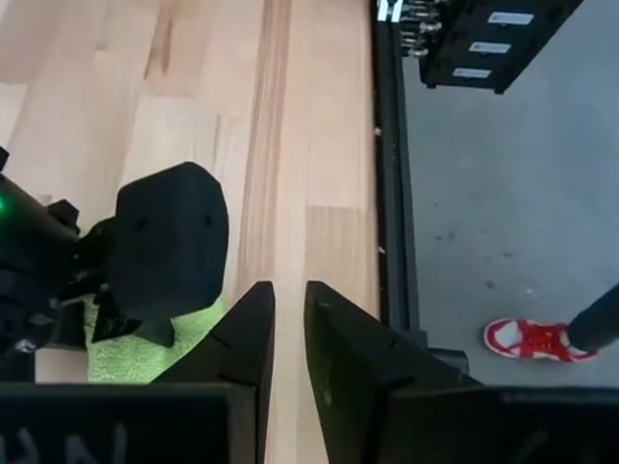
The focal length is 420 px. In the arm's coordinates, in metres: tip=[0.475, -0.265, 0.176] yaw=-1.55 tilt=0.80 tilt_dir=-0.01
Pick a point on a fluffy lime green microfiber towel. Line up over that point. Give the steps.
Fluffy lime green microfiber towel: at (129, 360)
Where the gripper would land: (259, 385)
Offset right in the image ≈ -0.081 m
Offset up in the image ≈ 0.014 m
Image right, in the arm's axes = (cos(yaw), sin(yaw)) = (cos(-1.55), sin(-1.55)) = (0.021, -1.000)
Image up, in the arm's axes = (-sin(yaw), cos(yaw)) = (1.000, 0.021)
Move = offset right × image right + offset up × image up = -0.081 × (0.021, -1.000) + 0.014 × (1.000, 0.021) = (0.012, 0.081) m
New position = tip + move = (0.475, -0.265) + (0.012, 0.081) = (0.487, -0.184) m
Distance to move = √(0.012² + 0.081²) = 0.082 m
Lined up before the move (within 0.02 m)? 0.082 ≥ 0.02, so no
